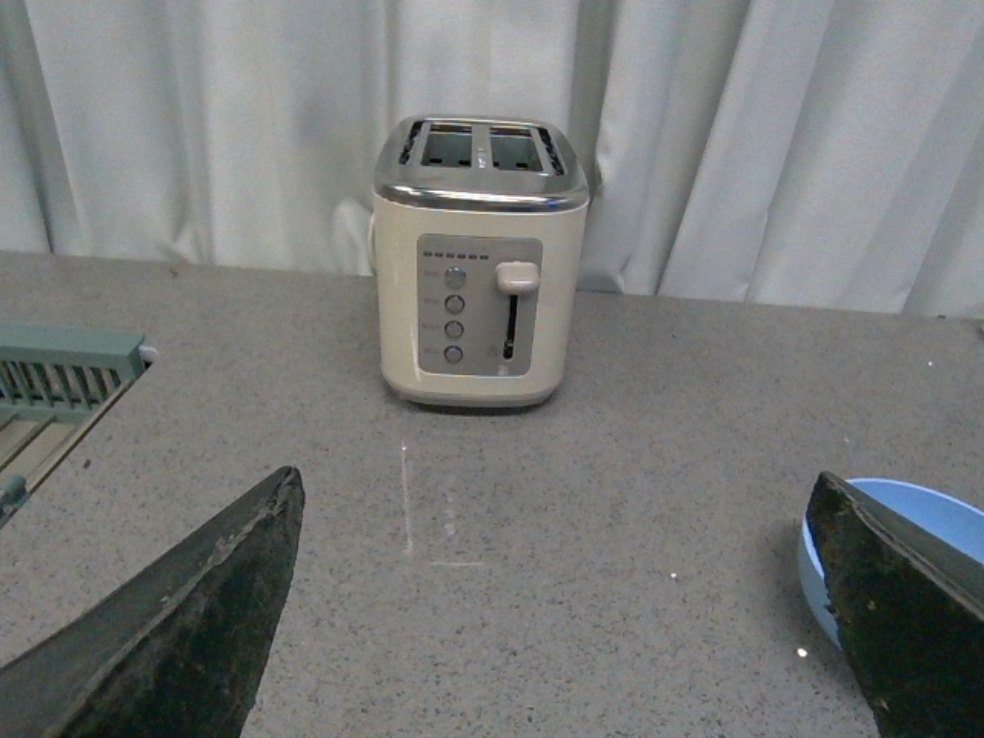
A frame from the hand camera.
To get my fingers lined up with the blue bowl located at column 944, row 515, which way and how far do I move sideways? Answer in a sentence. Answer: In the left-right direction, the blue bowl is displaced from the claw by 10.5 in to the right.
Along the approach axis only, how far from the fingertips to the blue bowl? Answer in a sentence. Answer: The remaining forward travel before the fingers are even with the blue bowl is 7.8 in.
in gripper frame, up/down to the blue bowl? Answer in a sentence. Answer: Measured in the wrist cam image, the blue bowl's vertical distance from the end effector's aim line is 7.5 in down.
